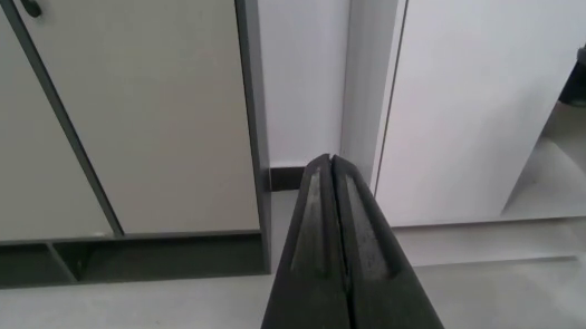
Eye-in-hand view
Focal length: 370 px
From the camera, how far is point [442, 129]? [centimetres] Seen from the camera, point [442, 129] lies at a depth of 53.3 centimetres.
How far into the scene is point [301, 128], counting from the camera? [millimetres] Relative to the camera, point [301, 128] sits at a depth of 837 millimetres.
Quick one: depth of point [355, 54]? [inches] From where the picture was taken, point [355, 54] is about 26.0 inches away.
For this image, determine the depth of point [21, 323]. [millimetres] In this image, the depth of point [21, 323] is roughly 654 millimetres.
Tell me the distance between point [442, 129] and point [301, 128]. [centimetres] A straight line from point [442, 129] to point [301, 128] would be 36.5 centimetres long.
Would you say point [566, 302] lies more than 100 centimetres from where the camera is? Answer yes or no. No.
